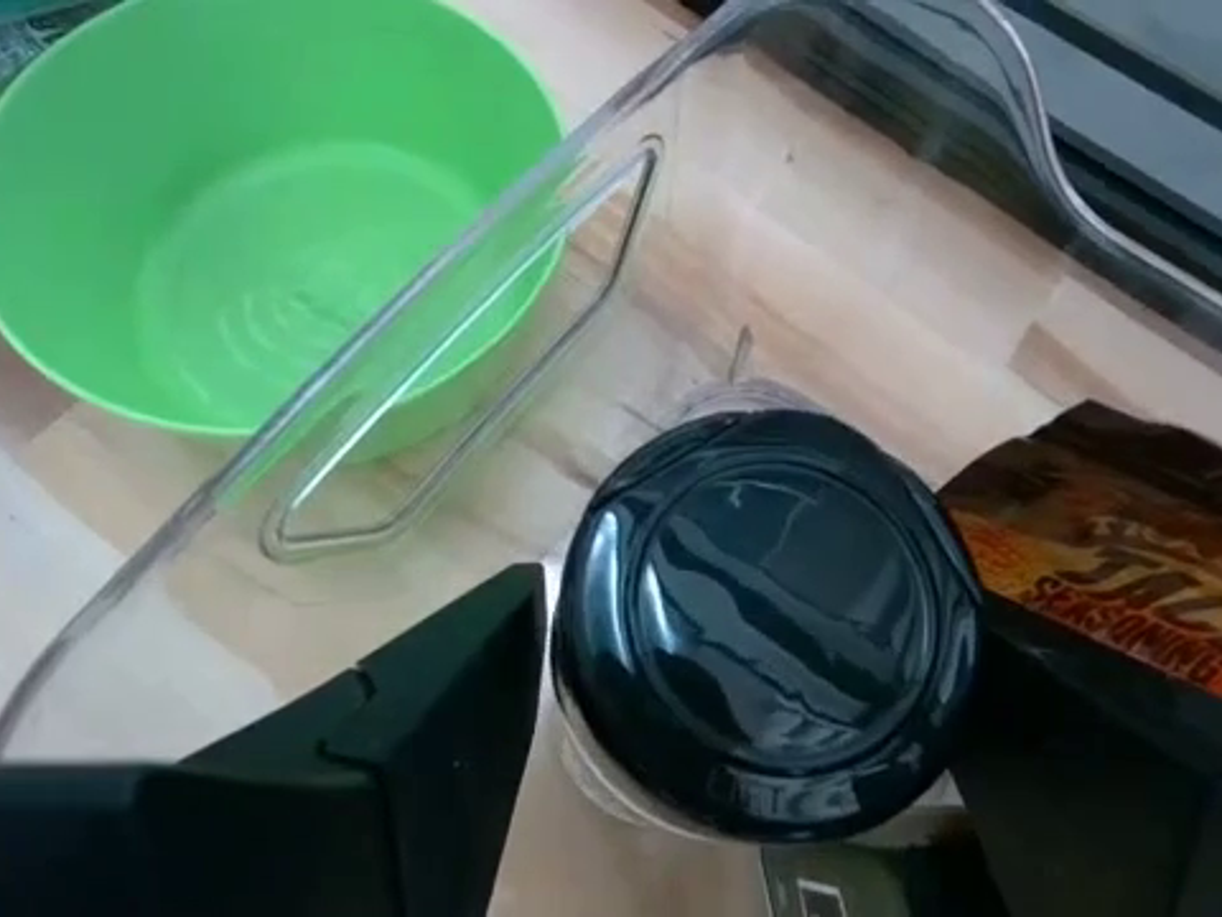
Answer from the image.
The real width of the dark round lid is roughly 0.04 metres.
From where the picture was taken, the dark round lid is about 0.08 metres away.
